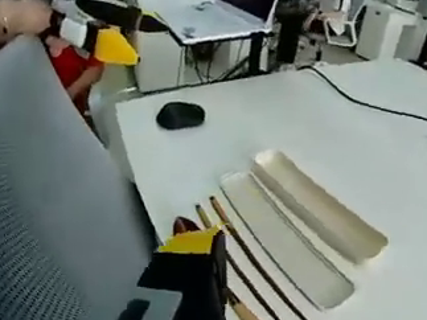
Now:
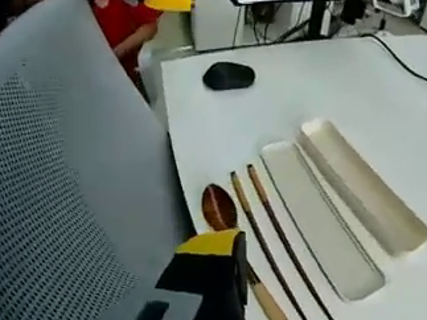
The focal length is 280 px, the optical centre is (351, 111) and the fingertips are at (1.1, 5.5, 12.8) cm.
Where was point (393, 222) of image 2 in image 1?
[351, 235]
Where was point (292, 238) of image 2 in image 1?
[261, 259]
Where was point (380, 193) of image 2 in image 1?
[336, 211]
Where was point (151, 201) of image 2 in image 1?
[118, 238]
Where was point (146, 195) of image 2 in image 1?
[112, 232]
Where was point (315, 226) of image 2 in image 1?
[281, 247]
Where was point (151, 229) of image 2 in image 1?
[120, 263]
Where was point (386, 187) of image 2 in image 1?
[341, 205]
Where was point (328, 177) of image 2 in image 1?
[286, 201]
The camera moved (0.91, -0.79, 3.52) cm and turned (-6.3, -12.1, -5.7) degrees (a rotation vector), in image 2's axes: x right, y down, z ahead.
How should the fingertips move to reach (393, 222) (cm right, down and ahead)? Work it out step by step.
In image 1: (351, 235)
Lens distortion: too large to triangulate
Depth by eye ≈ 33.4 cm
Right of the camera ≈ 5.3 cm
Down from the camera ≈ 14.2 cm
Offset = (right, down, depth) − fingertips = (5.3, 14.2, 33.4) − (1.1, 5.5, 12.8) = (4.2, 8.7, 20.6) cm
Between the fingers? no
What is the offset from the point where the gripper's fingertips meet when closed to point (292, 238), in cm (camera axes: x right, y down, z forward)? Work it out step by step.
In image 1: (261, 259)
Lens distortion: too large to triangulate
Depth by eye ≈ 29.3 cm
Right of the camera ≈ -6.8 cm
Down from the camera ≈ 14.5 cm
Offset = (right, down, depth) − fingertips = (-6.8, 14.5, 29.3) − (1.1, 5.5, 12.8) = (-7.9, 9.0, 16.5) cm
Between the fingers? no
